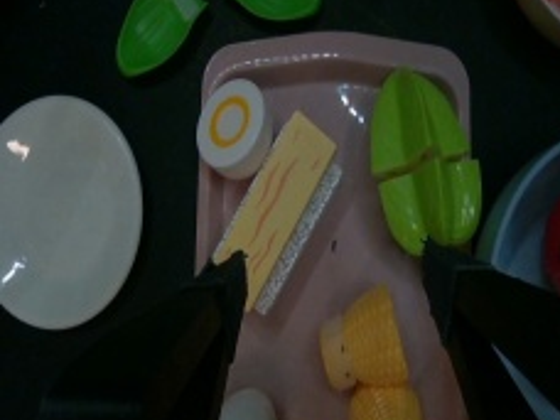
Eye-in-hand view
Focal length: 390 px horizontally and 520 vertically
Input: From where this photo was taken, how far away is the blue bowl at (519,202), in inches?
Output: 7.4
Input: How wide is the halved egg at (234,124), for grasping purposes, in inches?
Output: 1.6
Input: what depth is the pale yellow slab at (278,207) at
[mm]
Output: 211
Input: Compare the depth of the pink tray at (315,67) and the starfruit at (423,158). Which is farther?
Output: pink tray
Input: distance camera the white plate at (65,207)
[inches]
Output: 9.5
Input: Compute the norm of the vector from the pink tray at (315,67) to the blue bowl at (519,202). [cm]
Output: 12.5
